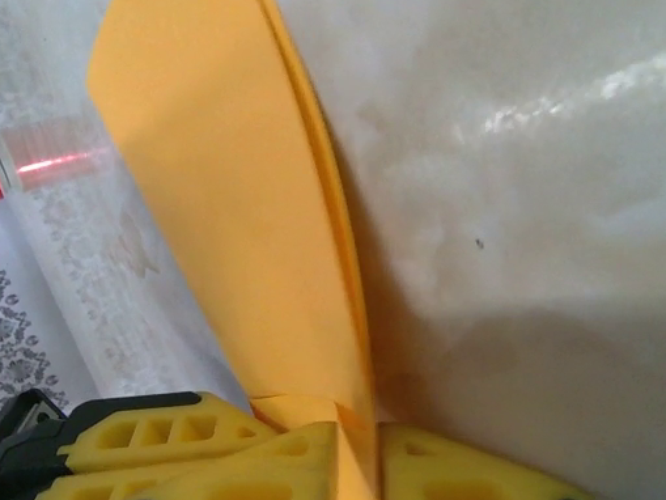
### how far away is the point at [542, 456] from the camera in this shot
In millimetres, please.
About 70 millimetres

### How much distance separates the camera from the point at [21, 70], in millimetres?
About 257 millimetres

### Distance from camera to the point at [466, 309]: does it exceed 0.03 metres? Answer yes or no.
Yes

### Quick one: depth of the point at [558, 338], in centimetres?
About 6 centimetres

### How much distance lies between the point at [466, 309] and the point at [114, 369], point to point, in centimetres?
About 44 centimetres

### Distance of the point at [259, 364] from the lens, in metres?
About 0.14 metres

